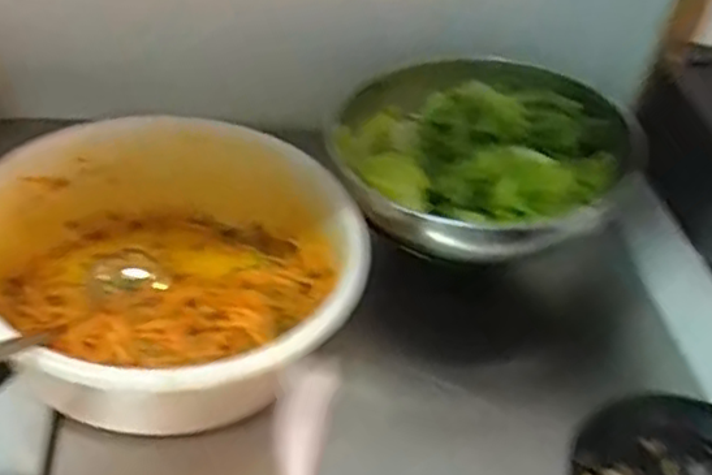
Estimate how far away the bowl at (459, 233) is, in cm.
85.6
